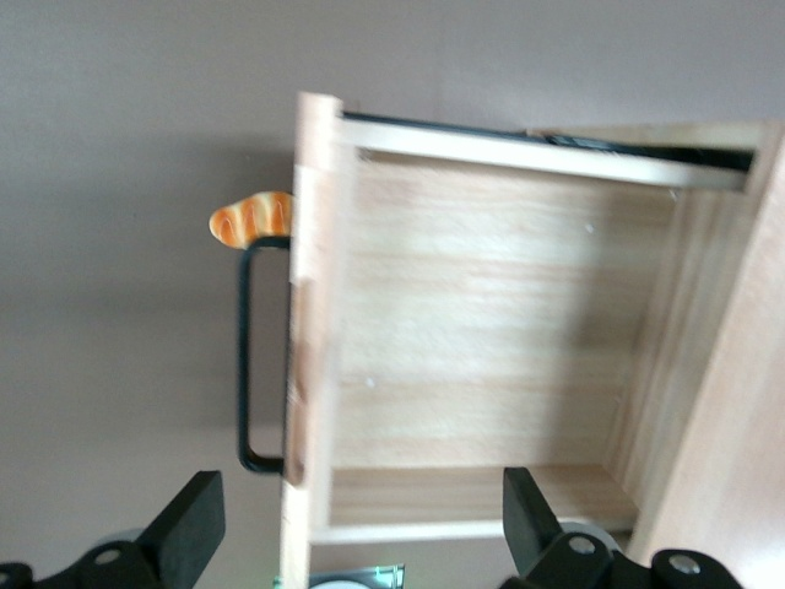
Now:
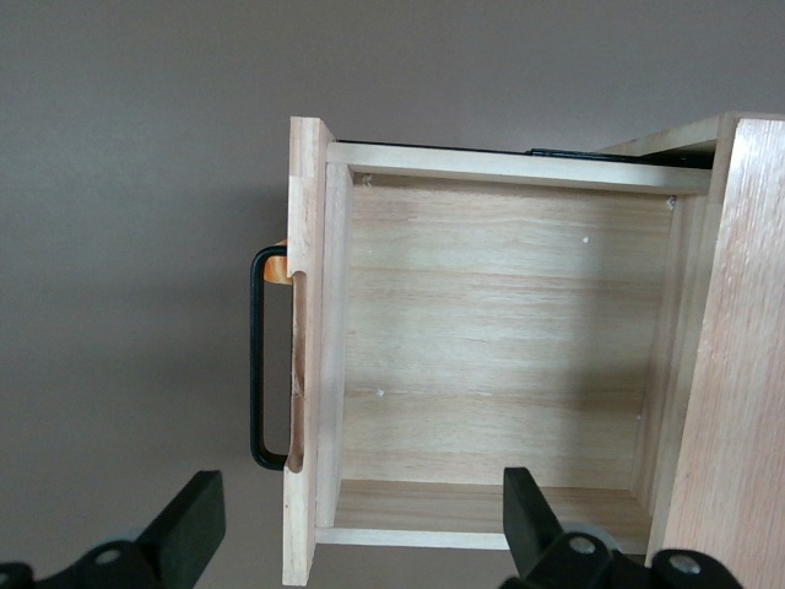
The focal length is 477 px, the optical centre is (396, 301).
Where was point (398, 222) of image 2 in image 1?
[397, 204]
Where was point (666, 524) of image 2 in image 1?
[656, 515]
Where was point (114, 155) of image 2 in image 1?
[25, 85]
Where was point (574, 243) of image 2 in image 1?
[577, 231]
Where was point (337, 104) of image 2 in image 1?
[307, 43]
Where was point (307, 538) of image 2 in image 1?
[306, 547]
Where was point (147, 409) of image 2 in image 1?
[89, 382]
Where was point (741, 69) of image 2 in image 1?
[727, 37]
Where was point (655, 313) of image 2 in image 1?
[645, 302]
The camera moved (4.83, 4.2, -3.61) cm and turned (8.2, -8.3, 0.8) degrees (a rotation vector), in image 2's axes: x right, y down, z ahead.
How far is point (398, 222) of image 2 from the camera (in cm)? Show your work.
In image 1: (397, 204)
Lens distortion: small
Without the rotation = (397, 204) rotated by (-8.2, 8.3, -0.8) degrees = (465, 273)
Parallax in x = 465 - 398 = 67 px
Pixels from centre = 465 - 396 = 69 px
Depth = (focal length × move right - pixels from centre × move ahead) / parallax = (477 × 4.83 - 69 × (-3.61)) / 67 = (2303.91 - (-249.09)) / 67 = 2553 / 67 = 38.1 cm
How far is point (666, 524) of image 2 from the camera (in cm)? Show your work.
In image 1: (656, 515)
Lens distortion: small
Without the rotation = (656, 515) rotated by (-8.2, 8.3, -0.8) degrees = (787, 627)
Parallax in x = 787 - 666 = 121 px
Pixels from centre = 787 - 396 = 391 px
Depth = (focal length × move right - pixels from centre × move ahead) / parallax = (477 × 4.83 - 391 × (-3.61)) / 121 = (2303.91 - (-1411.51)) / 121 = 3715.42 / 121 = 30.7 cm
